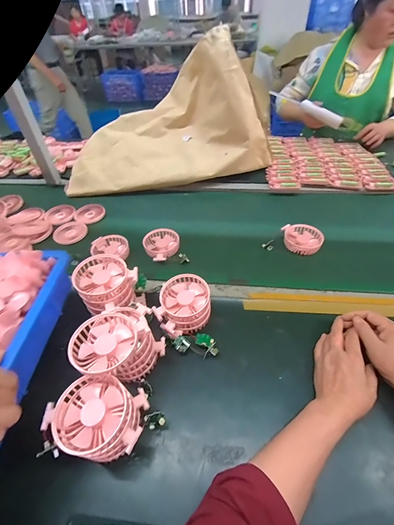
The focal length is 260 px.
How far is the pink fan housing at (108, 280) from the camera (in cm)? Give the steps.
Edge pixels: (71, 278), (137, 278)
True size ≈ 11.7 cm
Size in the image = 137 - 71 = 66 px
Distance = focal length · true size / size in the image = 260 · 11.7 / 66 = 46.1 cm
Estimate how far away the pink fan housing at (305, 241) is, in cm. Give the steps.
Edge pixels: (283, 239), (324, 239)
True size ≈ 10.3 cm
Size in the image = 324 - 283 = 41 px
Distance = focal length · true size / size in the image = 260 · 10.3 / 41 = 65.3 cm
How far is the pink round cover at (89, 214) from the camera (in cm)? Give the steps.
Edge pixels: (73, 218), (105, 209)
True size ≈ 9.9 cm
Size in the image = √((105 - 73)² + (218 - 209)²) = 33 px
Distance = focal length · true size / size in the image = 260 · 9.9 / 33 = 78.0 cm
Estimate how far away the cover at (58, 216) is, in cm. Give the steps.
Edge pixels: (45, 219), (74, 207)
True size ≈ 9.5 cm
Size in the image = √((74 - 45)² + (219 - 207)²) = 31 px
Distance = focal length · true size / size in the image = 260 · 9.5 / 31 = 79.7 cm
